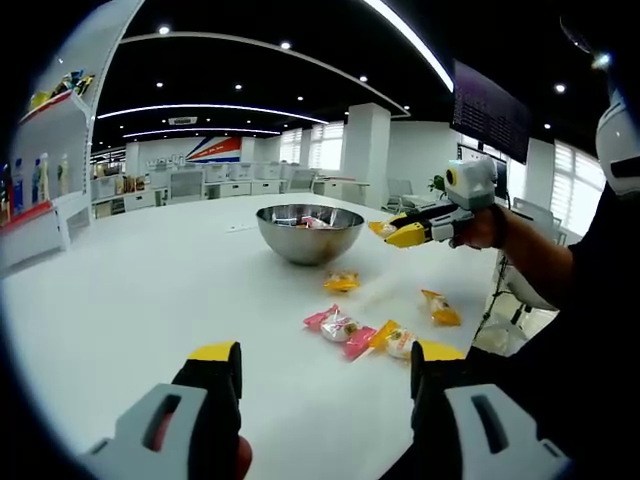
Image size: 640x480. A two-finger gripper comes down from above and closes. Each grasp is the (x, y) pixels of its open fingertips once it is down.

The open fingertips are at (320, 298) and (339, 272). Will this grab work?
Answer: Yes

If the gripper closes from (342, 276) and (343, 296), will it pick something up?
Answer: Yes

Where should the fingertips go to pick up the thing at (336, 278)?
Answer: [[324, 280], [361, 285]]

